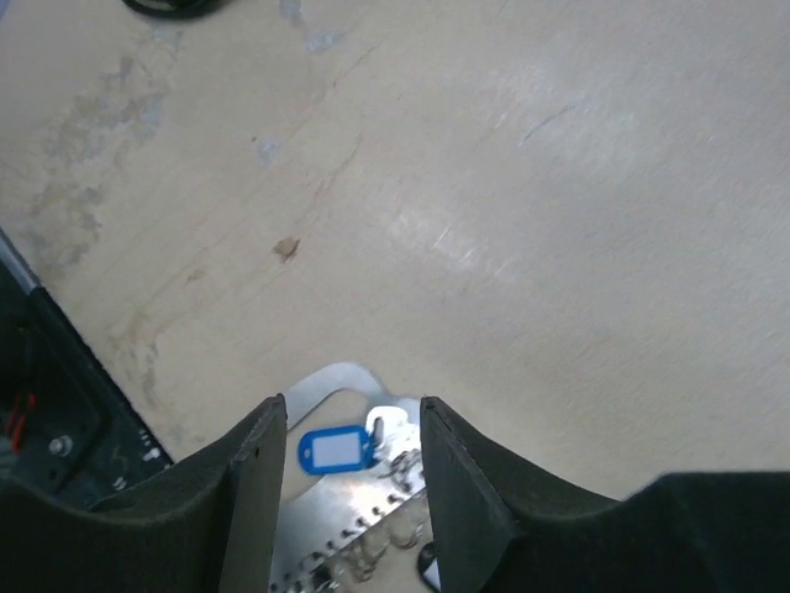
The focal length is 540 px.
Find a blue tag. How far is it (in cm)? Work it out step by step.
Pixel: (333, 451)
Edge pixels: (333, 427), (338, 472)
Size in pixels = sqrt((338 - 333)^2 + (472 - 427)^2) = 45 px
Actual size ≈ 2.2 cm
Depth = focal length * actual size / size in pixels = 540 * 2.2 / 45 = 26.4 cm
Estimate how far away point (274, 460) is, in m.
0.119
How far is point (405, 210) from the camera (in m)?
0.274
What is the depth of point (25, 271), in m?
0.405
